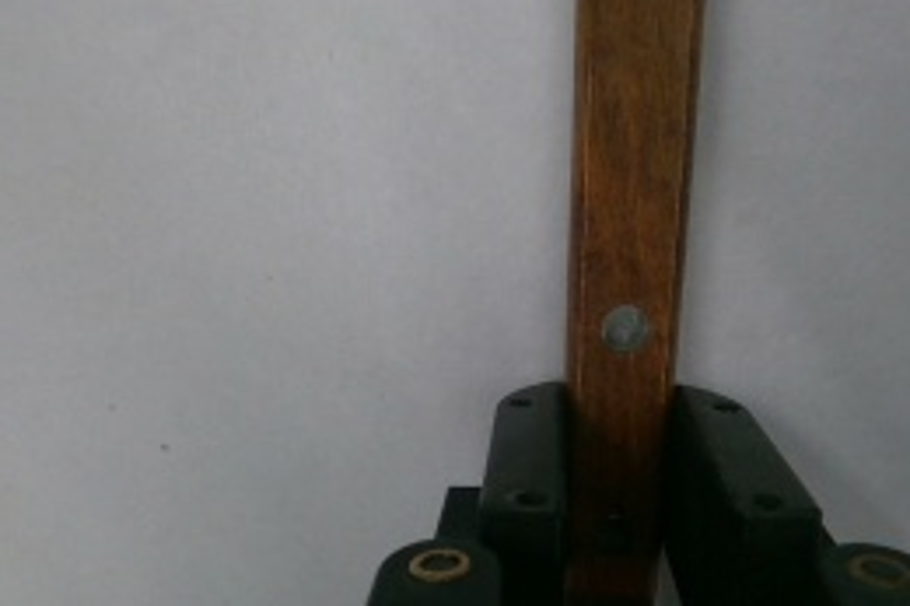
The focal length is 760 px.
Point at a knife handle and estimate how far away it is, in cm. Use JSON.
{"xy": [638, 232], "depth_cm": 8.1}
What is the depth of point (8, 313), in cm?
10.6
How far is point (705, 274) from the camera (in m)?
0.103
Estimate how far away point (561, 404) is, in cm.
8.8
